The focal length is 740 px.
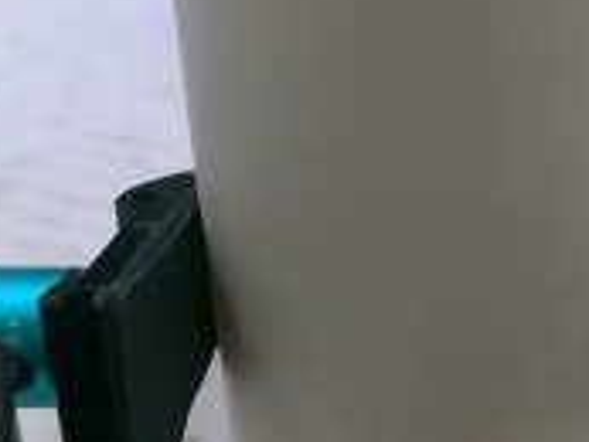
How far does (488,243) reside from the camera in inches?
2.66

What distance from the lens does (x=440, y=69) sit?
0.061m

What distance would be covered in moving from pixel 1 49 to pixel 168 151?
0.311ft

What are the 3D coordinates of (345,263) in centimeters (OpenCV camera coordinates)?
(0.5, 0.4, 7.2)

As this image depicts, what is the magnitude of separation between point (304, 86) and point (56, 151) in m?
0.206

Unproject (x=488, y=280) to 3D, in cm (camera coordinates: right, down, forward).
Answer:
(1.9, 0.6, 6.9)

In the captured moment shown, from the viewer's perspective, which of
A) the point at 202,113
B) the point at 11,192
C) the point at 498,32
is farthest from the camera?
the point at 11,192

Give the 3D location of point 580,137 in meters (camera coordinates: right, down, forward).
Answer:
(0.025, -0.007, 0.063)

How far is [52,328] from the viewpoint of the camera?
73mm

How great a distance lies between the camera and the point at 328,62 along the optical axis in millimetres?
64

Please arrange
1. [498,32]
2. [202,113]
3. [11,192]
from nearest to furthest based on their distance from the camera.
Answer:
[498,32], [202,113], [11,192]

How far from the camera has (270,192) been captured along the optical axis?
7.4cm

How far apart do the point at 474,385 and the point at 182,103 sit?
22.2cm

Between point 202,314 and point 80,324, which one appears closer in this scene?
point 80,324

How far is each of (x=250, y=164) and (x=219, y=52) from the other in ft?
0.037

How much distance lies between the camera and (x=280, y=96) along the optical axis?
6.8 cm

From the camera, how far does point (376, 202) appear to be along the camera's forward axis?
0.224ft

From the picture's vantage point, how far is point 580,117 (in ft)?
0.204

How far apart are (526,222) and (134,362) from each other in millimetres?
41

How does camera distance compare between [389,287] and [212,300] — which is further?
[212,300]

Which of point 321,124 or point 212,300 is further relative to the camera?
point 212,300

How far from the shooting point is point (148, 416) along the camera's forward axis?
0.079 m
